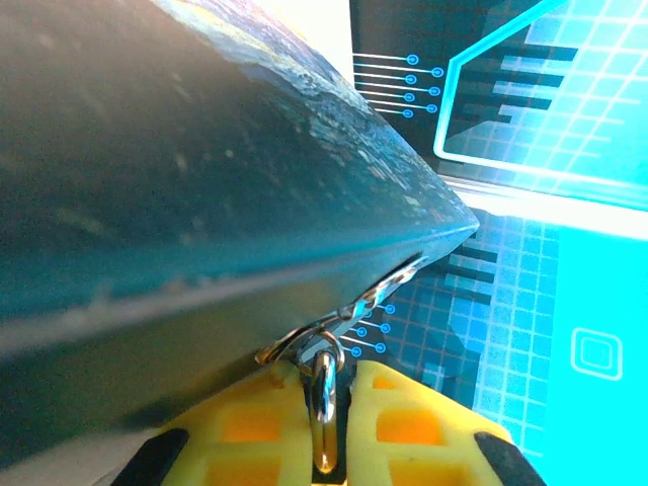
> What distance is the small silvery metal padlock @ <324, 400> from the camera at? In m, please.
Around 0.07 meters
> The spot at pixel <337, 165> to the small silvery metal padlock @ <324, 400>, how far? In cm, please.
Around 5 centimeters
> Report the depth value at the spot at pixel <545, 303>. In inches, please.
Around 27 inches
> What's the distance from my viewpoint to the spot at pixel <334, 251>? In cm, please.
Around 7 centimeters
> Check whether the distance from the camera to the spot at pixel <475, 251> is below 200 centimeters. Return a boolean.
True
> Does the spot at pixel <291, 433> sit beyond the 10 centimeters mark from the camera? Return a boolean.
False
